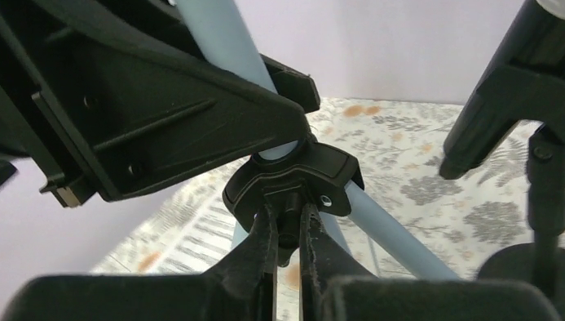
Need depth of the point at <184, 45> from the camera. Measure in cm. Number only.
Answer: 14.6
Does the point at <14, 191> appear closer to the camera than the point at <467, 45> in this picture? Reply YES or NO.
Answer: NO
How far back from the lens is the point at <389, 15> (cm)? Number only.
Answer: 53.7
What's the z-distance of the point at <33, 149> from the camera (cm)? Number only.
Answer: 13.3
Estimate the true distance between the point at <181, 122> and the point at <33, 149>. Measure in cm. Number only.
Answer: 5.6
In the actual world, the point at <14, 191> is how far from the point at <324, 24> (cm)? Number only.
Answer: 59.1
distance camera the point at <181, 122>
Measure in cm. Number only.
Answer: 13.3
